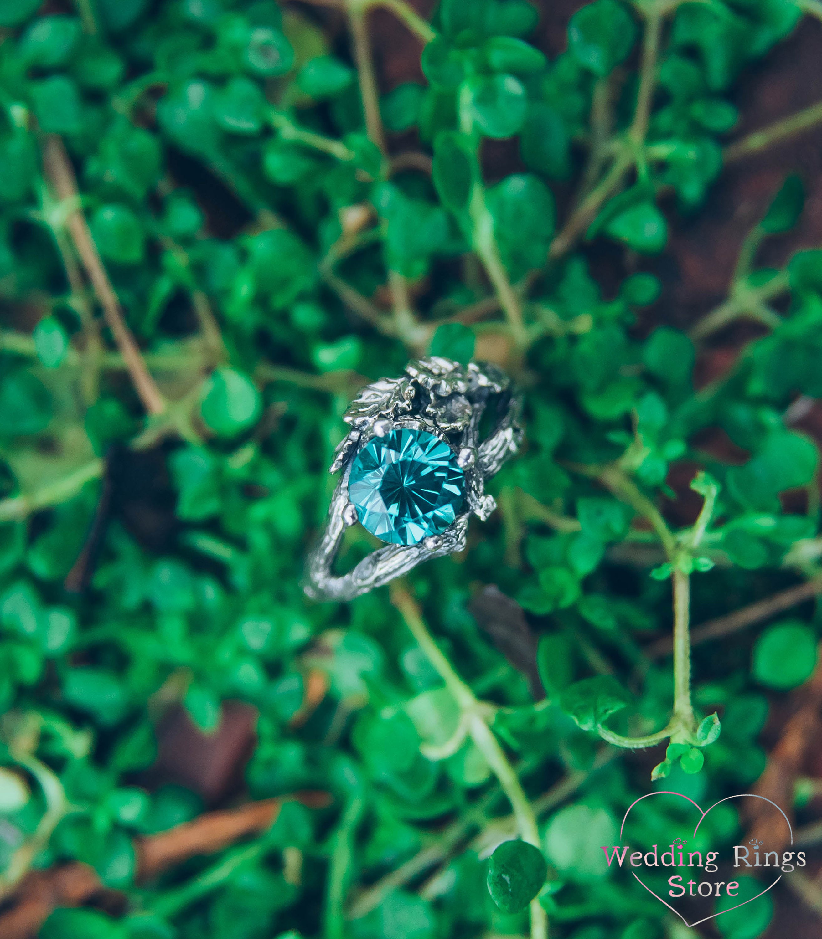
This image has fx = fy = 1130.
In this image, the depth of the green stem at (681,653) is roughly 6.9 centimeters.
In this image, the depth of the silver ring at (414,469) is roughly 6.5 centimeters.
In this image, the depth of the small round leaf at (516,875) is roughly 6.9 centimeters.
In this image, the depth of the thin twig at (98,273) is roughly 8.9 centimeters.
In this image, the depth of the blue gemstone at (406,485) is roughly 6.4 centimeters.
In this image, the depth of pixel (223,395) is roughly 8.2 centimeters.
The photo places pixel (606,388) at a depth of 8.1 centimeters.
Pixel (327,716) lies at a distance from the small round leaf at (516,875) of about 2.6 centimeters.
